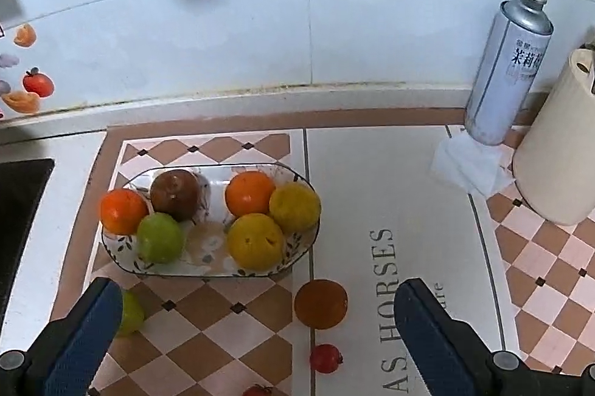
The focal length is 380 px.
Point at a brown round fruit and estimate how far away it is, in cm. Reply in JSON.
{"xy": [176, 187], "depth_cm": 44.8}
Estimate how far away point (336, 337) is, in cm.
38.1
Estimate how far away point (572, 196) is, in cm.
36.6
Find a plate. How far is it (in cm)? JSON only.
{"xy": [206, 259], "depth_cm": 44.8}
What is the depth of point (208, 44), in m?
0.50
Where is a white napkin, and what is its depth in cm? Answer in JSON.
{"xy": [463, 163], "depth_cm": 47.8}
